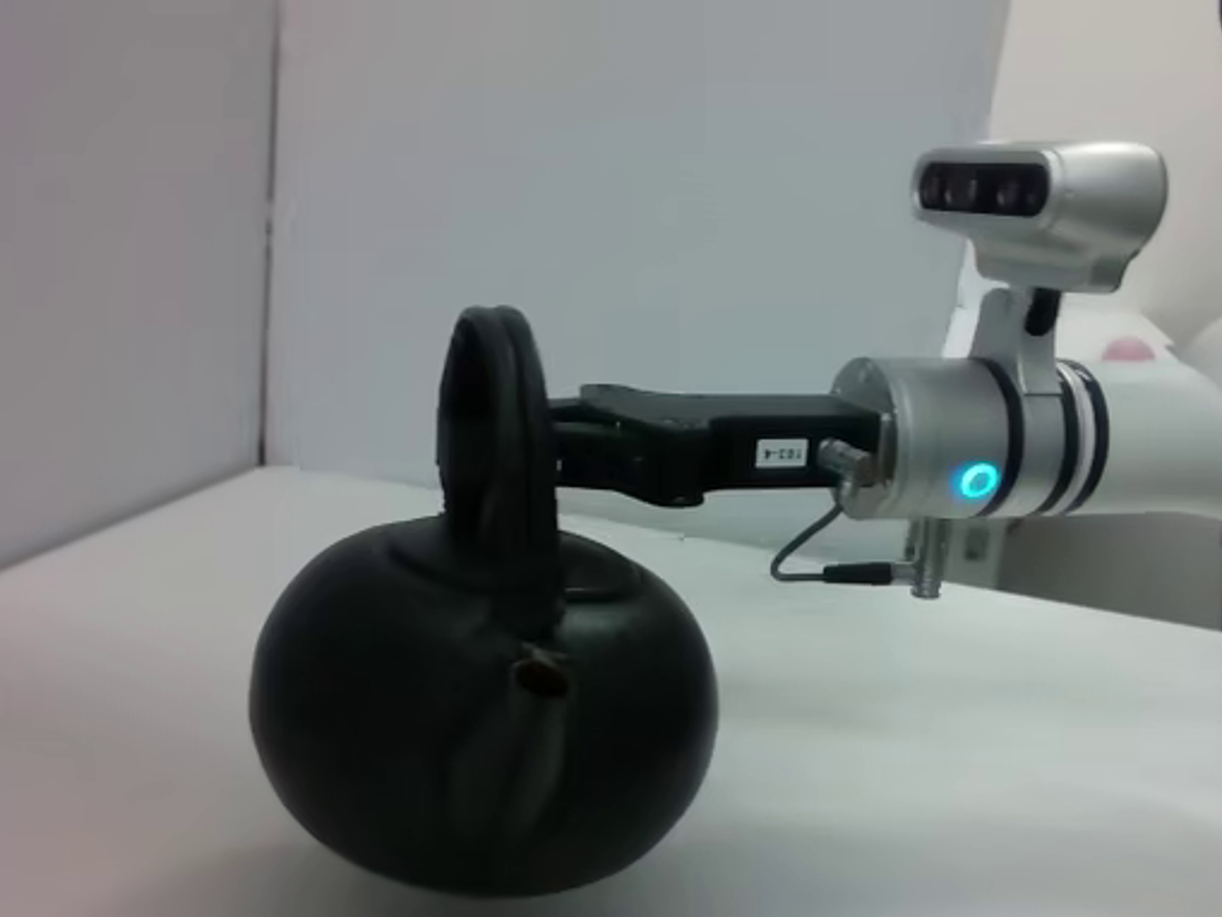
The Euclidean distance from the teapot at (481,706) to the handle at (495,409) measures 7.4 cm.
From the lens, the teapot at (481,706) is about 35.1 cm away.
